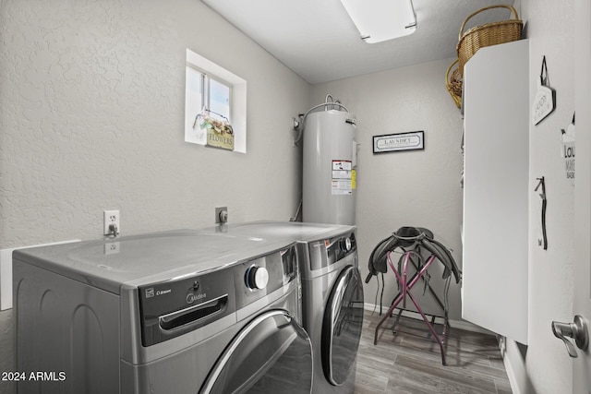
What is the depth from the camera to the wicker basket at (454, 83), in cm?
219.1
